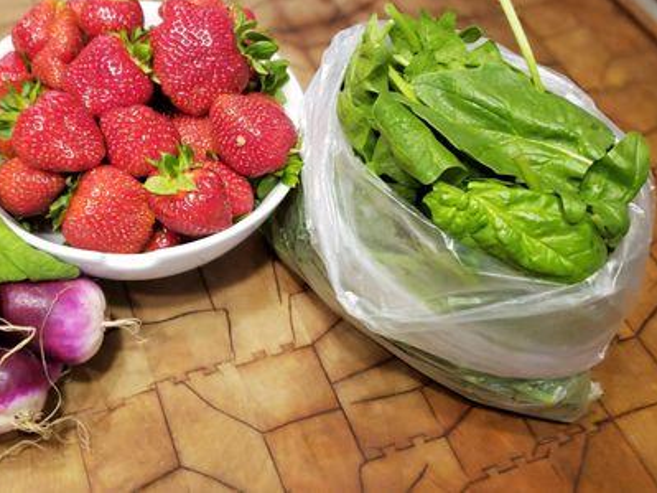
Input: How far into the scene is the red strawberry at (198, 56), counting from the camera? (in centimetres)
Output: 49.3
Input: How far into the scene is the bowl of strawberries at (135, 127), counting from the camera? (in centimetres)
Output: 48.5
Input: How far into the scene is the white ceramic bowl at (106, 259), counting from the camera? (in centimetres)
Output: 48.3
